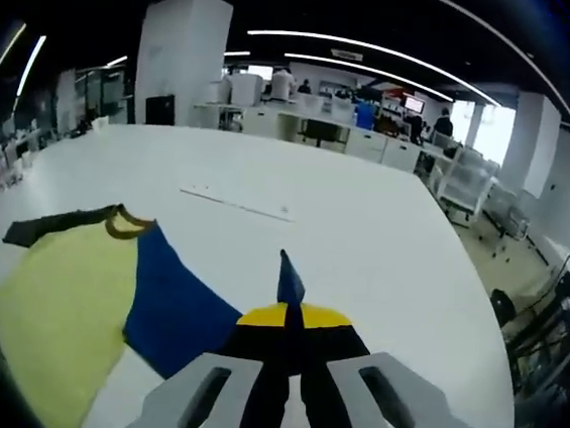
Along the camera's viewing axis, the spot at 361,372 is 0.055 m out.
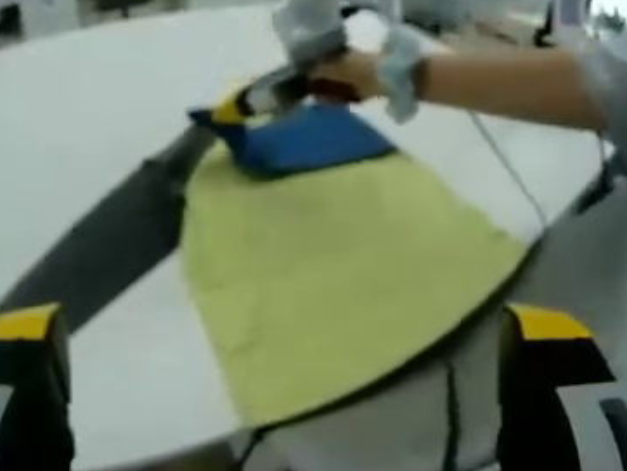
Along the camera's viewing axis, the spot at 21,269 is 0.304 m out.
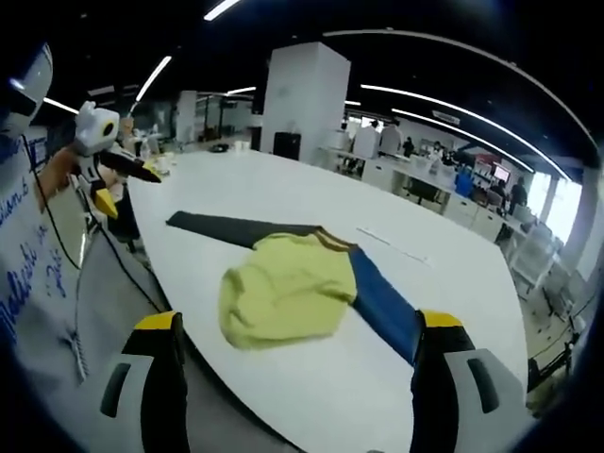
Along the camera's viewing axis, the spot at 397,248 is 0.572 m out.
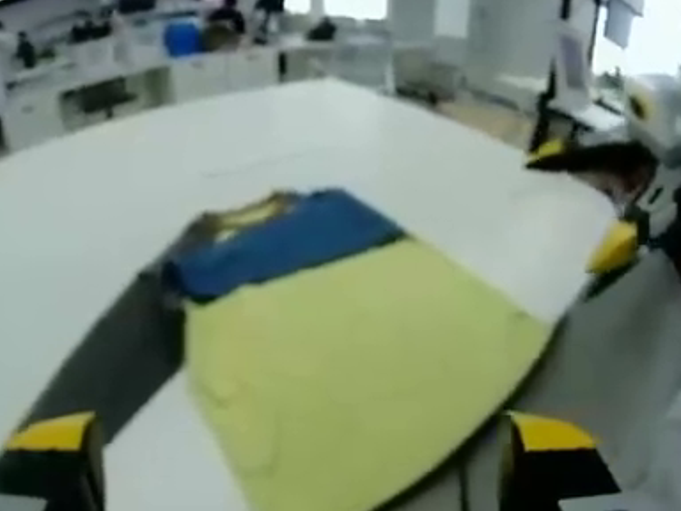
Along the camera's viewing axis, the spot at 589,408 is 0.311 m out.
